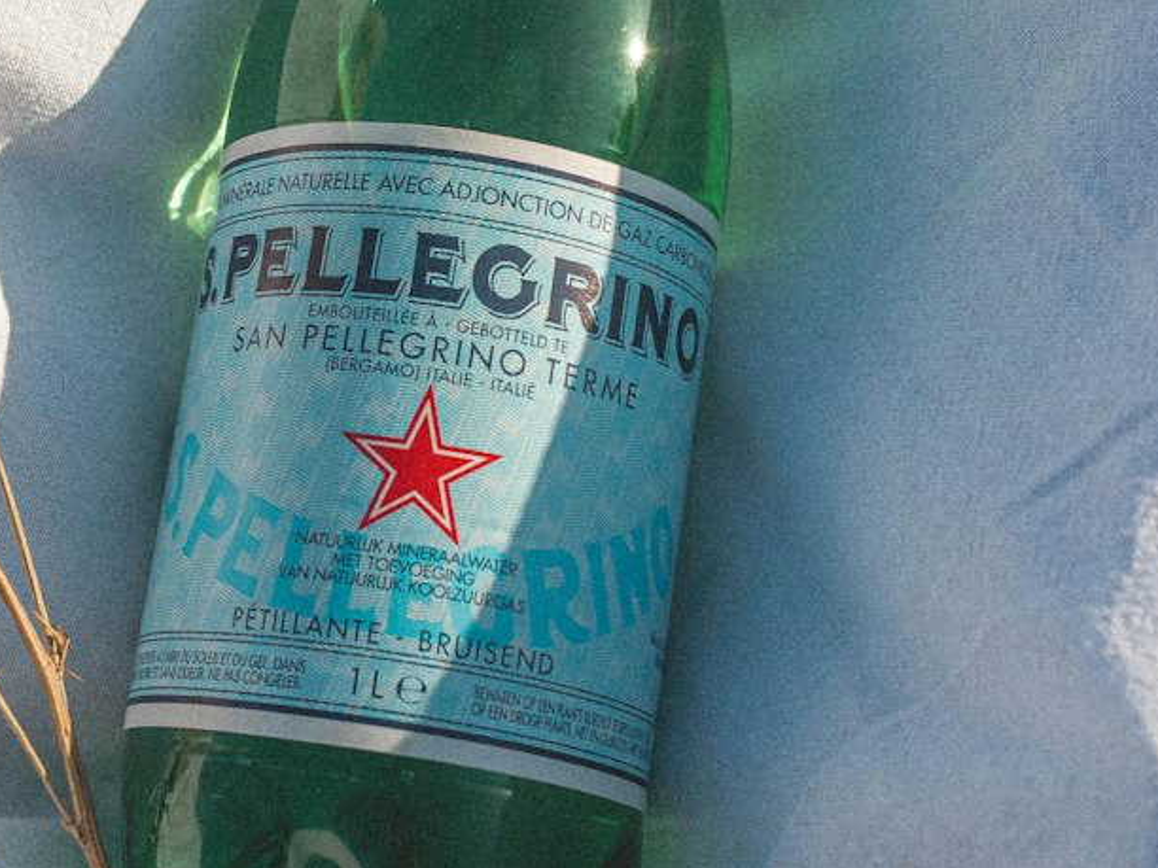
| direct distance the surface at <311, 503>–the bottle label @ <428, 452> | 2.1 centimetres |
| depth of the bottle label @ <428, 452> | 49.5 centimetres |
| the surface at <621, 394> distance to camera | 50.7 centimetres |
